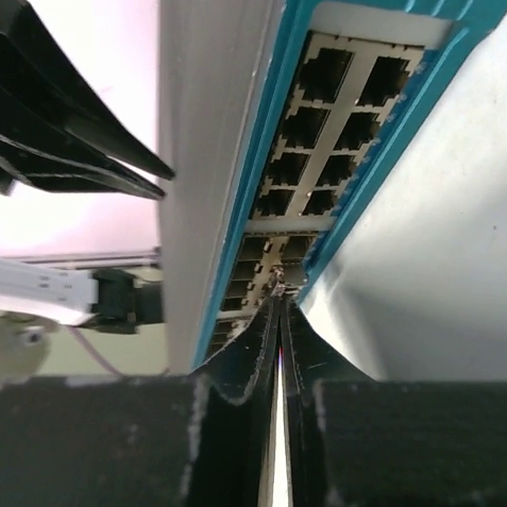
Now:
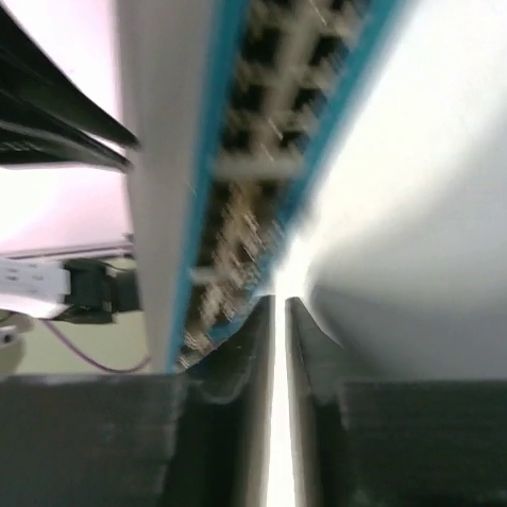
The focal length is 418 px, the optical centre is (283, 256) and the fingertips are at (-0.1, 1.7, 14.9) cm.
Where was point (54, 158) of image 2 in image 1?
[94, 186]
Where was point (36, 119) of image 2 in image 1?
[81, 153]
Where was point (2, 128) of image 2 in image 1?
[49, 158]
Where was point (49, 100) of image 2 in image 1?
[92, 133]
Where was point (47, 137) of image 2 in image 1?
[88, 167]
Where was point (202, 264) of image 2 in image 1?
[230, 306]
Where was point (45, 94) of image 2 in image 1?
[89, 127]
